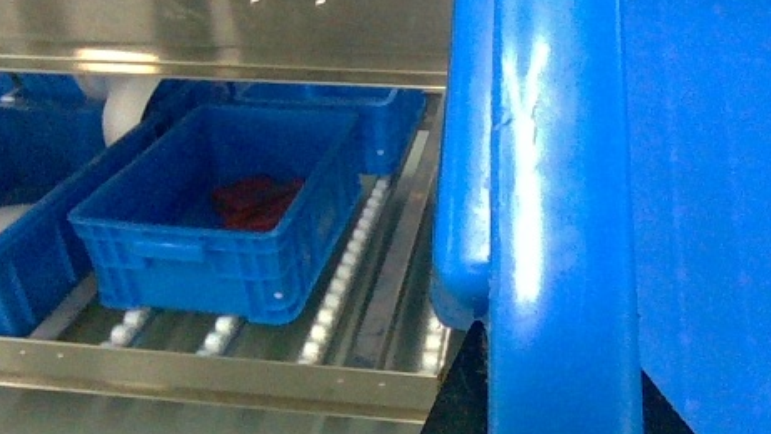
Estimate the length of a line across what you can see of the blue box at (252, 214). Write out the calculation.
Physical size: about 38.5 cm
Endpoints: (81, 204), (348, 220)
Size in the image = sqrt((348 - 81)^2 + (220 - 204)^2) = 267 px
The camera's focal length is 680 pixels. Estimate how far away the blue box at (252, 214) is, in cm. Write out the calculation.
Depth = focal length * physical size / size in the image = 680 * 38.5 / 267 = 98.1 cm
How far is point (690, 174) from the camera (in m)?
0.241
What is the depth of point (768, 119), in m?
0.248
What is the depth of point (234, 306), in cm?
96.5
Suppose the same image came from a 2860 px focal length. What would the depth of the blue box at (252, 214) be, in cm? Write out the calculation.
Depth = focal length * physical size / size in the image = 2860 * 38.5 / 267 = 412.4 cm
